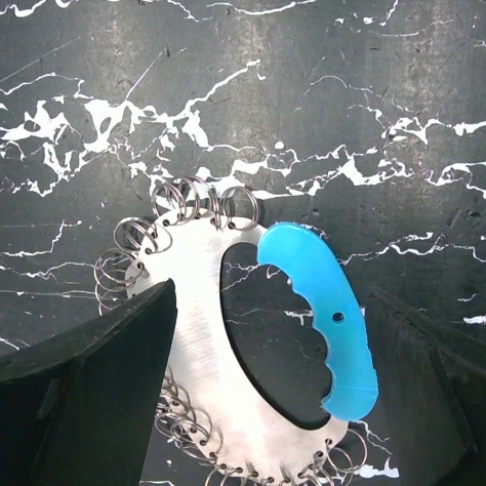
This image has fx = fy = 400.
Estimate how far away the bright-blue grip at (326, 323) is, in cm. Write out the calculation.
Real span ≈ 11.6 cm
Opposite edges: (281, 222), (367, 414)
Span in the image = √((367 − 281)² + (414 − 222)²) = 210 px
Depth = focal length × real span ÷ span in the image = 400 × 11.6 ÷ 210 = 22.1 cm
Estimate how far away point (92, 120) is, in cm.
21.5
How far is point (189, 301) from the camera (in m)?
0.22
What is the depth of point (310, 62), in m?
0.20
